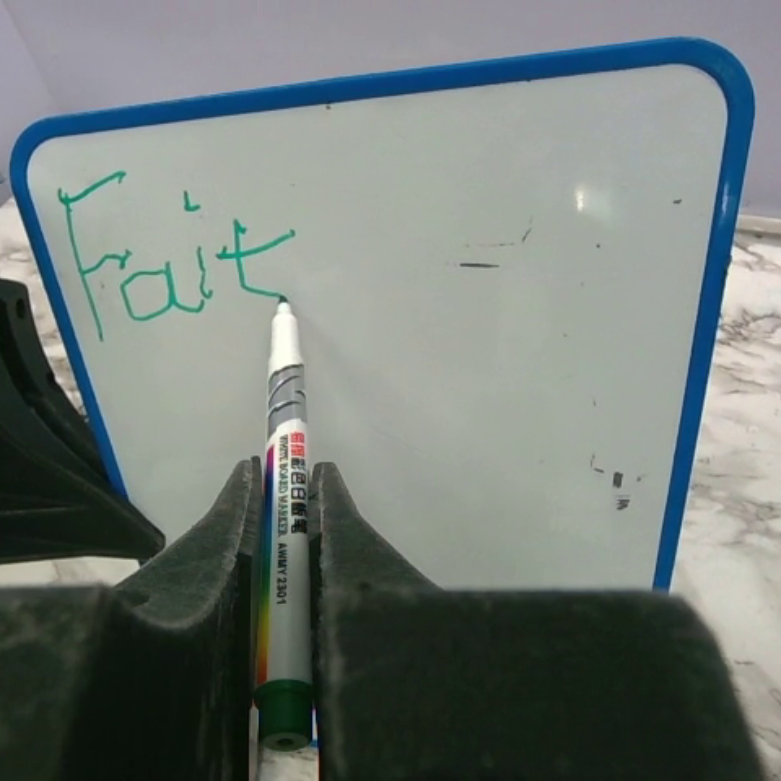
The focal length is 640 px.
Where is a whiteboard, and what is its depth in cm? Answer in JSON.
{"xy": [492, 239], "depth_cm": 18.0}
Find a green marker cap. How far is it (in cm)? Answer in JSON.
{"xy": [282, 700], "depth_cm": 9.1}
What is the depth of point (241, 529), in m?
0.103
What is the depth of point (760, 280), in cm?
46.5
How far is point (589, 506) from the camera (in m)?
0.217
